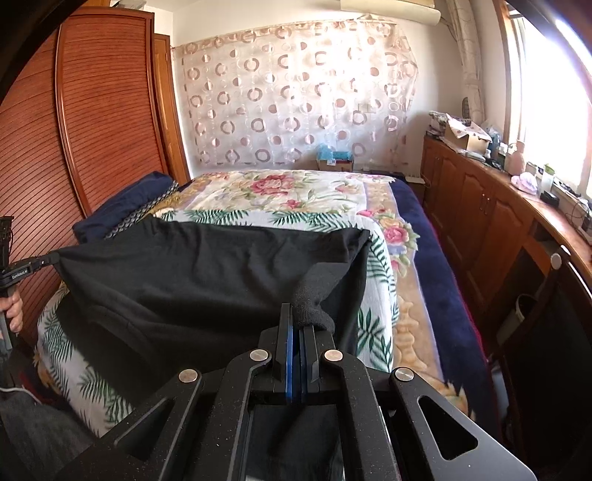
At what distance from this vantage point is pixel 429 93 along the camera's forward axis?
139.3 centimetres

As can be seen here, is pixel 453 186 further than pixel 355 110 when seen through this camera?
No

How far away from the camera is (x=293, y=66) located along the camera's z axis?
1468 mm

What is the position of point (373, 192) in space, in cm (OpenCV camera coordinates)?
(42.6, -32.6, 120.1)

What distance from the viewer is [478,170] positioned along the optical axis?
972mm

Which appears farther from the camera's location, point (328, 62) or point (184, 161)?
point (184, 161)

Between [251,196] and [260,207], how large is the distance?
154 mm

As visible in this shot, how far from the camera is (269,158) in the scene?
2059 millimetres

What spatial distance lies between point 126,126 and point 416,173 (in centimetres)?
228.8

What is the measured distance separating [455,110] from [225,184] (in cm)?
207.2

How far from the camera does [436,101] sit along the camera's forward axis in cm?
142.0

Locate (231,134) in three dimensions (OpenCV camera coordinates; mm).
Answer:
(-623, -1120, 1938)

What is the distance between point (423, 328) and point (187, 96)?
2.501m

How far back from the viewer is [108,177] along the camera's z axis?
2.623 feet

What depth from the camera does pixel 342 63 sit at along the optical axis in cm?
139.4

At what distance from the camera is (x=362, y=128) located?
1744 mm

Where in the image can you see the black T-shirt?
[207,274]

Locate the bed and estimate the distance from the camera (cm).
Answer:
(296, 192), 122.4 cm

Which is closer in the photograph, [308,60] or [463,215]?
[463,215]
